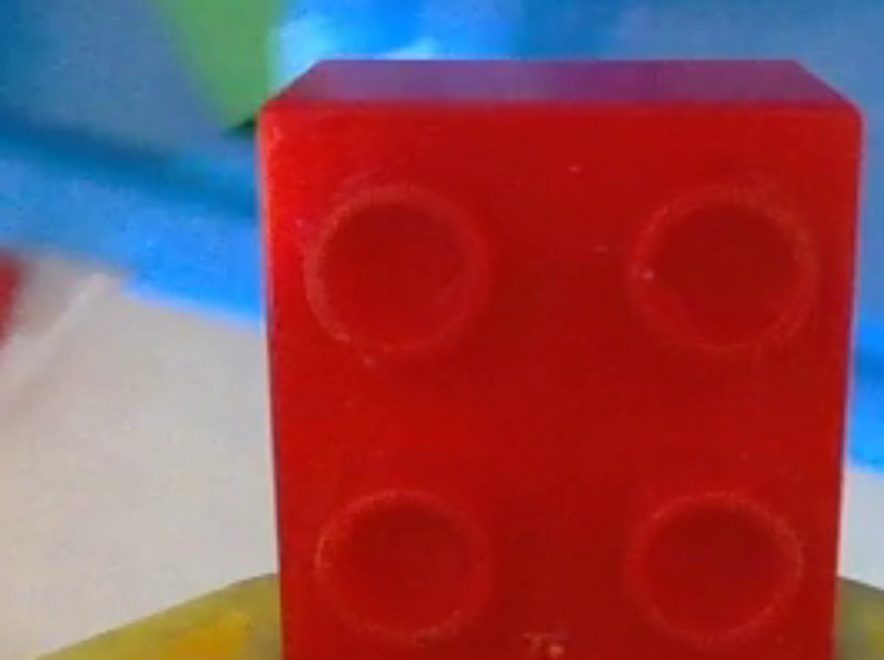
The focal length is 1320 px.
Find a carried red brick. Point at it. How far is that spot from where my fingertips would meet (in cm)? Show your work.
Where the fingertips would meet: at (559, 648), depth ≈ 9.4 cm
Carried red brick: at (555, 478), depth ≈ 7.1 cm
Forward = object depth − fingertip depth = 7.1 − 9.4 = -2.3 cm
Right of the fingertips ≈ -0.1 cm
Down from the fingertips ≈ -1.8 cm
Straight-line distance = √(forward² + right² + down²) = √((-2.3)² + (-0.1)² + (-1.8)²) = 2.9 cm
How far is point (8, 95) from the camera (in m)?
0.240
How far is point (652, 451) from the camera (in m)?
0.070
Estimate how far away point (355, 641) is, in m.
0.073
